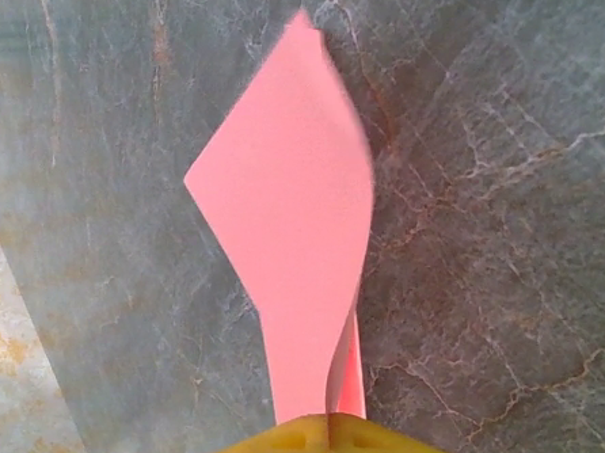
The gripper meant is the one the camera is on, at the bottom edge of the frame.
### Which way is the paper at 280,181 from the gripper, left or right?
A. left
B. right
A. left

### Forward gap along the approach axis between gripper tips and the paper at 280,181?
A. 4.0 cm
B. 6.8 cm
B. 6.8 cm

